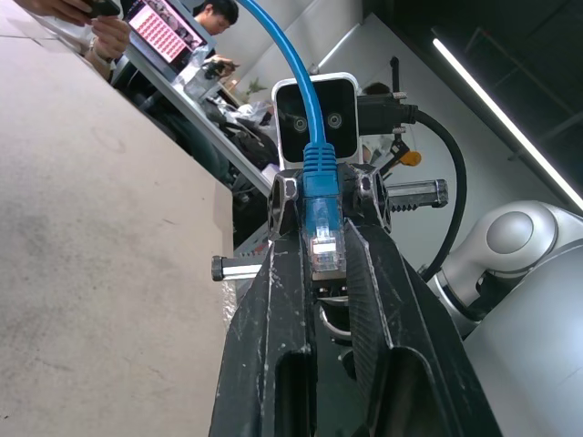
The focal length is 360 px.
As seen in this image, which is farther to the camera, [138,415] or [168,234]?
[168,234]

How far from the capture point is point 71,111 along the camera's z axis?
45.2cm

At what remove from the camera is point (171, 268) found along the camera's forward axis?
0.376 metres

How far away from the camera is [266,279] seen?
0.234 ft

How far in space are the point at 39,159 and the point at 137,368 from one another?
21.9 cm

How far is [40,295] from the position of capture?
23.2 centimetres

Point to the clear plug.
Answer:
(324, 253)

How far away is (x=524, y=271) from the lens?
0.979 ft

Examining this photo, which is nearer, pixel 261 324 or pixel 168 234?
pixel 261 324

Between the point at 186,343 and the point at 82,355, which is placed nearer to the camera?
the point at 82,355

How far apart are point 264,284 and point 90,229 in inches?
11.94

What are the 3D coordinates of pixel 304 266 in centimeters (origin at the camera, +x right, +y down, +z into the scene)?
(0.3, 1.0, 7.6)

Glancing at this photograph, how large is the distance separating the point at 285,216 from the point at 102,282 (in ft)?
0.792

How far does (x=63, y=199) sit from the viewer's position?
31.9 centimetres

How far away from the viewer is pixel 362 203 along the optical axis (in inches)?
4.49

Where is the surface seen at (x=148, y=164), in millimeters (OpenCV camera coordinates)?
(-211, -81, 529)

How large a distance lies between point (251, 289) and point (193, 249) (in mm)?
391

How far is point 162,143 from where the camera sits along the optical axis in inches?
26.72
